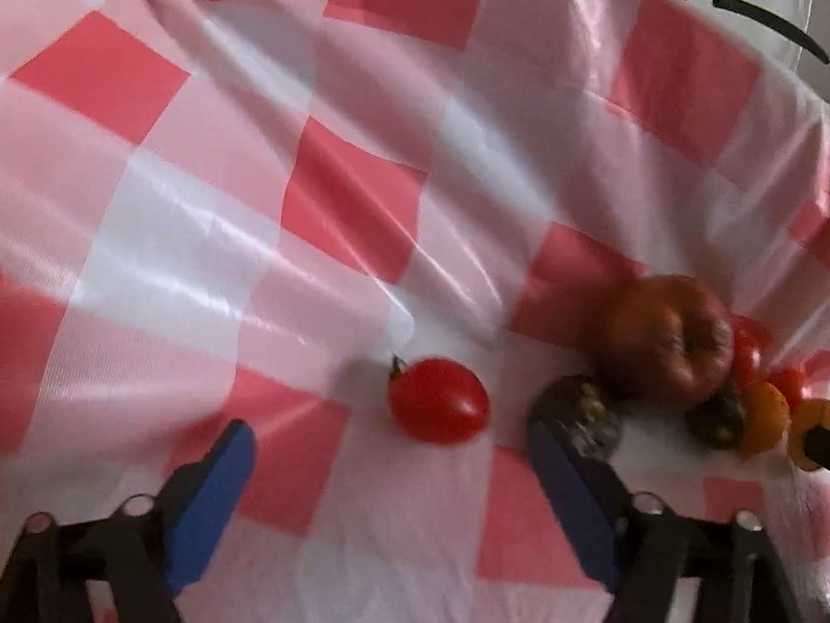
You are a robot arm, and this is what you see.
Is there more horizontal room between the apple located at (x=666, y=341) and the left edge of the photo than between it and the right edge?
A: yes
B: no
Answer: A
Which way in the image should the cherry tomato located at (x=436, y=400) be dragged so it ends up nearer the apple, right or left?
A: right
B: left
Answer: A
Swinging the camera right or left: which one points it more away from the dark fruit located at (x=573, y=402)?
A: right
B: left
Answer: B
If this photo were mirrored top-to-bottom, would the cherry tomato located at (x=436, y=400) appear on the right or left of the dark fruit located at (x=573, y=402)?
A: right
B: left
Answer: B
